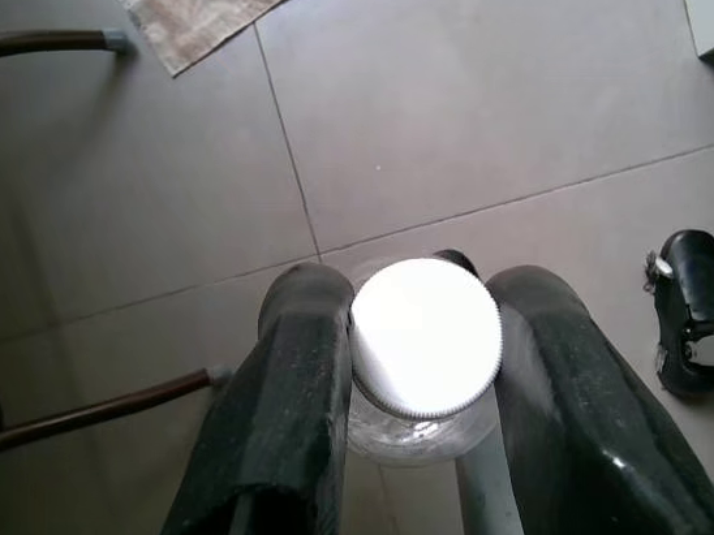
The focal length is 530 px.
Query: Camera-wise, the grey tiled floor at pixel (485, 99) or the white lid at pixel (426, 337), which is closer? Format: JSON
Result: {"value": "white lid"}
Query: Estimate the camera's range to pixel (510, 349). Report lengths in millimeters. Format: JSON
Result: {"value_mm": 82}
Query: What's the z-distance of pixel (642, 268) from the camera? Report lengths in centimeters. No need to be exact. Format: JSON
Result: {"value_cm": 62}
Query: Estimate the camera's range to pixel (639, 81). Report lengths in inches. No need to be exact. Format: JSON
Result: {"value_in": 24}
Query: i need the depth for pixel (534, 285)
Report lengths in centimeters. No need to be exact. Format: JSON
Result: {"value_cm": 8}
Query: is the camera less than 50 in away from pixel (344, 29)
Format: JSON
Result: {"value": true}
